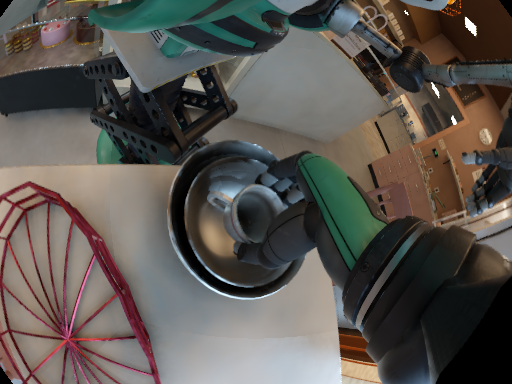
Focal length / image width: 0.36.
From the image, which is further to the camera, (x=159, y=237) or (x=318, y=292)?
(x=318, y=292)

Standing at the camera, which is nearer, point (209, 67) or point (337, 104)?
point (209, 67)

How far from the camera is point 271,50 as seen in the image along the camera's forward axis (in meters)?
0.823

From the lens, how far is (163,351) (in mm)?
151

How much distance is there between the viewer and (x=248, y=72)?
3.163 feet

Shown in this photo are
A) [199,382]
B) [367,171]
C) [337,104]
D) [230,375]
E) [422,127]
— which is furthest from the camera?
[422,127]

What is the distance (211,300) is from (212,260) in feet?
0.194

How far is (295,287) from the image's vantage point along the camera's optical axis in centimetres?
29.4

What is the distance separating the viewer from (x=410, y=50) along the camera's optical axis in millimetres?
231

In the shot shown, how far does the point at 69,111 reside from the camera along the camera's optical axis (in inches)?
25.90

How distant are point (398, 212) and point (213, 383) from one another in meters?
0.797

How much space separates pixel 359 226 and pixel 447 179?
373.0cm

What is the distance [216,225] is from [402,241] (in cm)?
22.4

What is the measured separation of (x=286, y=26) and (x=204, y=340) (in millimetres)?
503

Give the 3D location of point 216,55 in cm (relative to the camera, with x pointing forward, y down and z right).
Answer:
(33.6, -30.8, -8.9)

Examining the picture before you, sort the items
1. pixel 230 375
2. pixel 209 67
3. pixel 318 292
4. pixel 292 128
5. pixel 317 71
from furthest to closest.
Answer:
pixel 292 128, pixel 317 71, pixel 209 67, pixel 318 292, pixel 230 375

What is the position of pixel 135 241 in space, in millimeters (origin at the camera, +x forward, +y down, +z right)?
(185, 59, -144)

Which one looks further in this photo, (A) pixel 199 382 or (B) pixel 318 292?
(B) pixel 318 292

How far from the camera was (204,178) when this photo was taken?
0.211m

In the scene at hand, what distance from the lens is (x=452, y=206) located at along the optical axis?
1.882 m

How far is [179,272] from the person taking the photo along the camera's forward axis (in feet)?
0.669

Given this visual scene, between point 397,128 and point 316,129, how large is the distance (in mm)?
4462

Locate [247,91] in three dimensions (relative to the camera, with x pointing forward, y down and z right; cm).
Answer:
(112.8, -67.4, -5.7)
